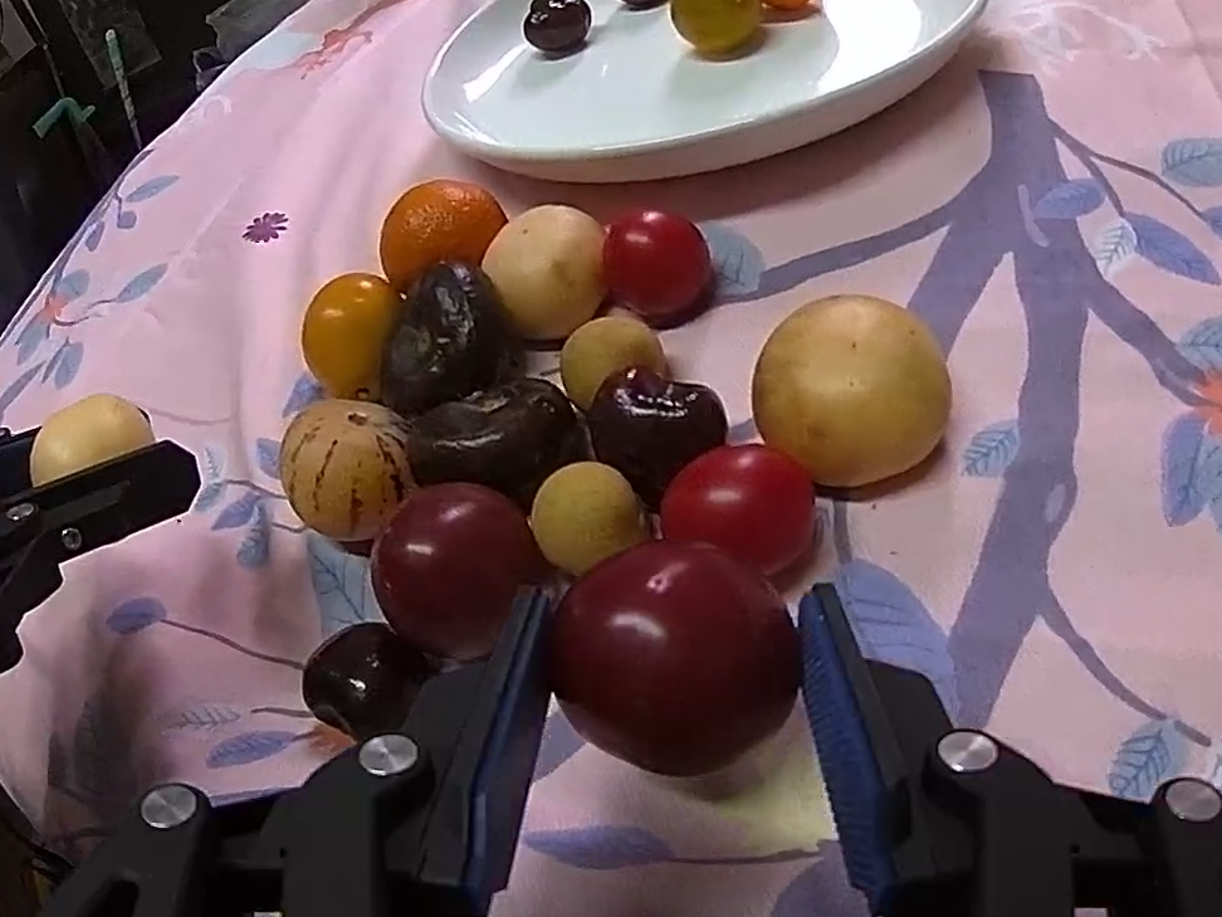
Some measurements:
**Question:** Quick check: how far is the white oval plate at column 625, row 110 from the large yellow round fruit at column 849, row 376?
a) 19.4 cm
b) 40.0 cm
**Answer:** a

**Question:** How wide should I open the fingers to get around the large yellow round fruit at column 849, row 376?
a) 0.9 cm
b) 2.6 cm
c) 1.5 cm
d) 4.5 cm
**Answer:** d

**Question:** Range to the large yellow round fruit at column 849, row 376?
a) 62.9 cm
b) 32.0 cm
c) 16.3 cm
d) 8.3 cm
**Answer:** c

